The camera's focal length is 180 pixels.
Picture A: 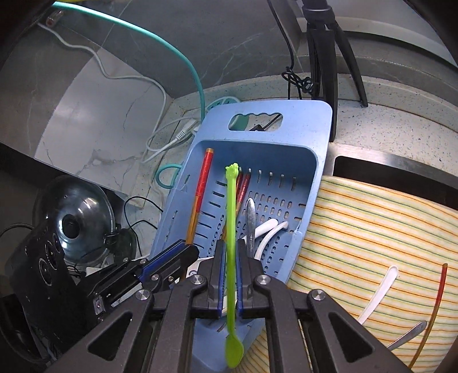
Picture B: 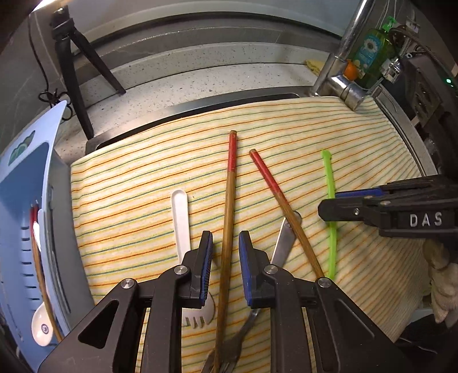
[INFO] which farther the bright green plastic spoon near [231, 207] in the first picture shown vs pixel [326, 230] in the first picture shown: pixel [326, 230] in the first picture shown
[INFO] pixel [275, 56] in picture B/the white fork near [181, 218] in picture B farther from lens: pixel [275, 56] in picture B
